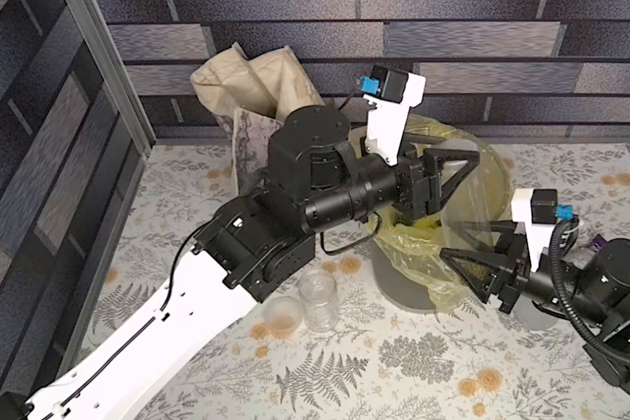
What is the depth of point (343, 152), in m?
0.452
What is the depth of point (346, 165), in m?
0.454
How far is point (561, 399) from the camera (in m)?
0.864
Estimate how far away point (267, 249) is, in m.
0.444
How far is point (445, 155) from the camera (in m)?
0.528
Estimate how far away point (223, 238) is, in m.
0.459
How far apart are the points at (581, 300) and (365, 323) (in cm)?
44.6
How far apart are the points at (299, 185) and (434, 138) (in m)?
0.212
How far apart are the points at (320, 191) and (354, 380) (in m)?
0.523
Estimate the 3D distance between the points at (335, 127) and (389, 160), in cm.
9.6
